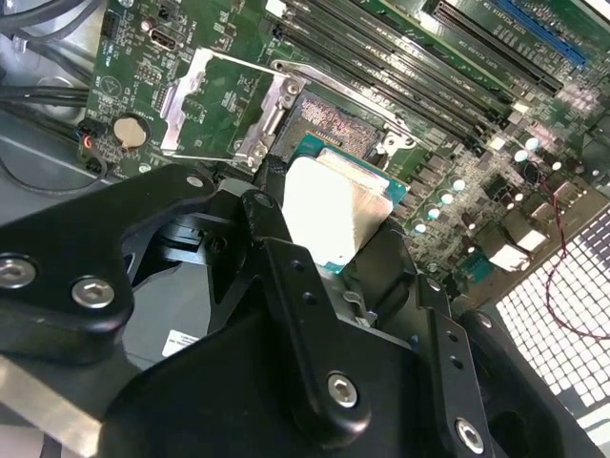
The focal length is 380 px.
**Question:** what is distance of the point at column 17, row 100 to the camera
Use a full sentence.
**Answer:** The scene depth at the point at column 17, row 100 is 24.2cm.

**Question:** Distance from camera: which is greater, the point at column 573, row 445 or the point at column 323, row 51? Use a full sentence.
**Answer:** As for the point at column 573, row 445 and the point at column 323, row 51, the farther away is the point at column 323, row 51.

**Question:** Guess how far the point at column 248, row 148 is from the lens. Use a full sentence.
**Answer:** The point at column 248, row 148 sits 24.5cm from the camera.

**Question:** Who is nearer to the camera, the point at column 247, row 65 or the point at column 404, row 398? Use a full sentence.
**Answer:** Weighing the point at column 247, row 65 against the point at column 404, row 398 for camera distance, the nearer is the point at column 404, row 398.

**Question:** What's the range from the camera to the point at column 170, row 368? Use a full sentence.
**Answer:** The z-distance from the camera to the point at column 170, row 368 is 6.0cm.

